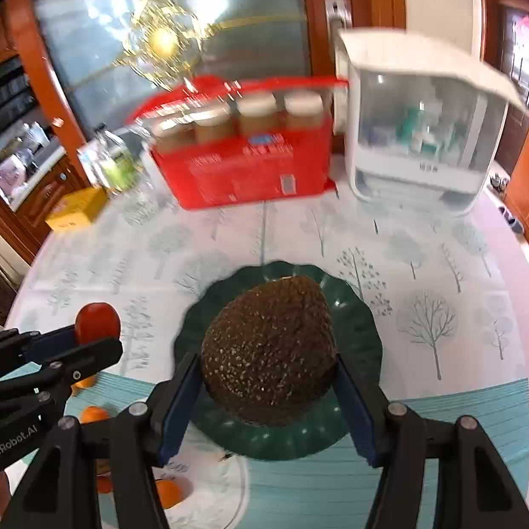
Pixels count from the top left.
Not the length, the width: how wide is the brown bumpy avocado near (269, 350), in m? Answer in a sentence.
Measured across, the brown bumpy avocado near (269, 350) comes to 0.056 meters.
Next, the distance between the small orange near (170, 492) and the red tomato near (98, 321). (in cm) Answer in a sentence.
Measured in 3D, the distance from the small orange near (170, 492) to the red tomato near (98, 321) is 20.7 centimeters.
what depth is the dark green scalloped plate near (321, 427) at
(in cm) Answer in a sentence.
The dark green scalloped plate near (321, 427) appears at a camera distance of 23.6 centimeters.
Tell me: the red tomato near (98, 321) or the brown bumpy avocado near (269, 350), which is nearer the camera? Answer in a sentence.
In this photo, of the red tomato near (98, 321) and the brown bumpy avocado near (269, 350), the one closer to the camera is the brown bumpy avocado.
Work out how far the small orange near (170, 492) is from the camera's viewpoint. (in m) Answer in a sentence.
The distance from the camera to the small orange near (170, 492) is 0.201 meters.
